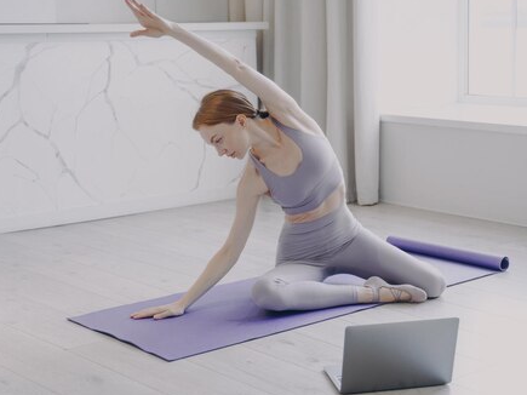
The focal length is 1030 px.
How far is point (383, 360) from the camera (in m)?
2.457
